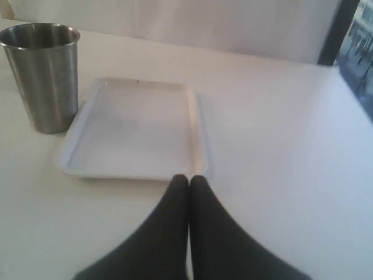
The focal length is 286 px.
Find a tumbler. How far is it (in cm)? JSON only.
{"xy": [44, 76], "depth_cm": 33.0}
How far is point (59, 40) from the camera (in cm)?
37.8
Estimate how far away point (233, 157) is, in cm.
40.0
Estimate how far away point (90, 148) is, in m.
0.378
